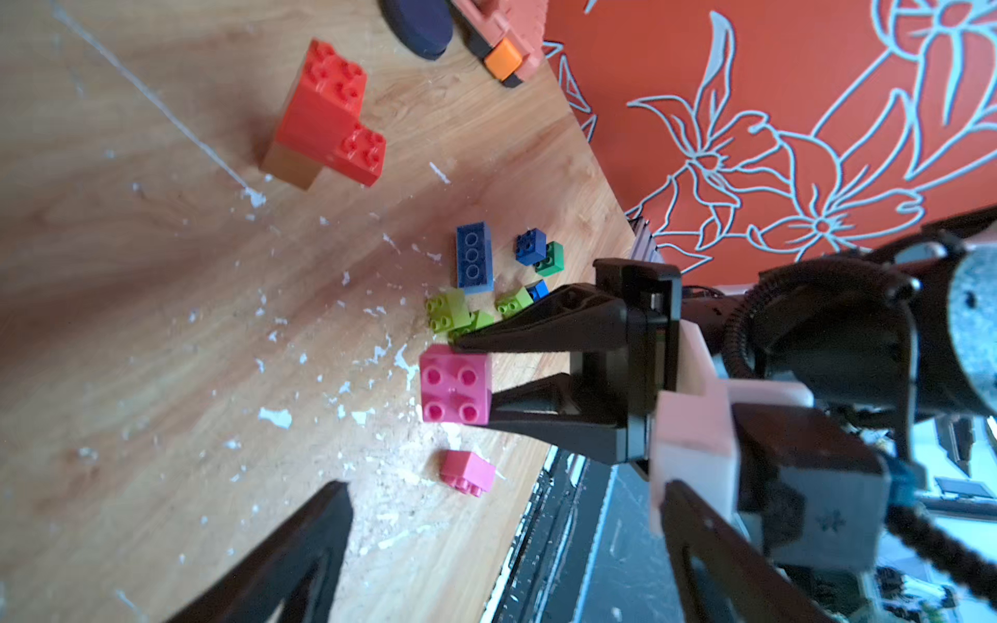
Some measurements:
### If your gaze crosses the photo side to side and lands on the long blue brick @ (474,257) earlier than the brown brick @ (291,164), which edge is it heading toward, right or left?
Left

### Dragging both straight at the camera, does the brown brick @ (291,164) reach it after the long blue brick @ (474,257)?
No

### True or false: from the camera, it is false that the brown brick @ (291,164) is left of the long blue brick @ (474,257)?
False

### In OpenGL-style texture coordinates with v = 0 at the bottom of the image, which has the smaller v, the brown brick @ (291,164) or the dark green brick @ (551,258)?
The dark green brick

